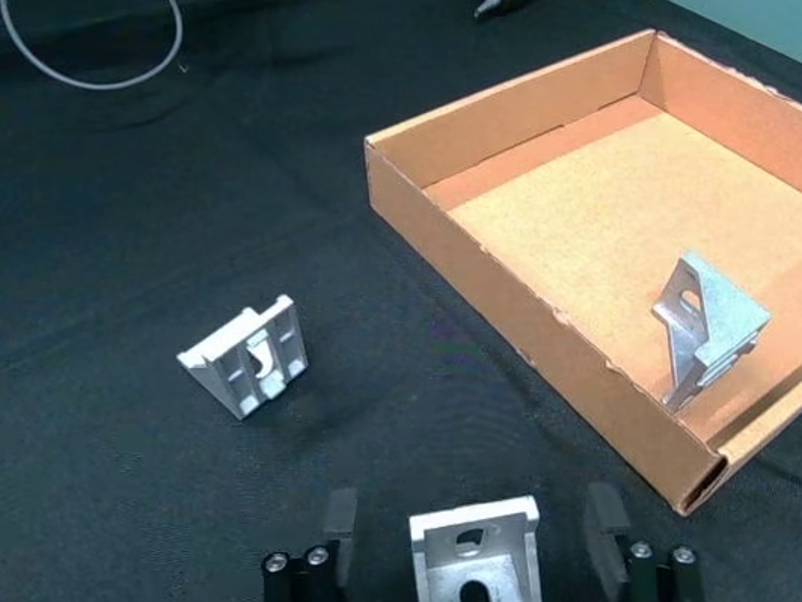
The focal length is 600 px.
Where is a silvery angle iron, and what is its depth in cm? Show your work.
Pixel: (474, 575)
Edges: (414, 568), (539, 561)
Apparent size = √((539 - 414)² + (568 - 561)²) = 125 px
Real size ≈ 3.6 cm
Depth = focal length × real size / apparent size = 600 × 3.6 / 125 = 17.3 cm
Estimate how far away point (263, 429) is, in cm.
22.1
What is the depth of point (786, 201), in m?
0.311
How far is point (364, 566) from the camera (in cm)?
19.1
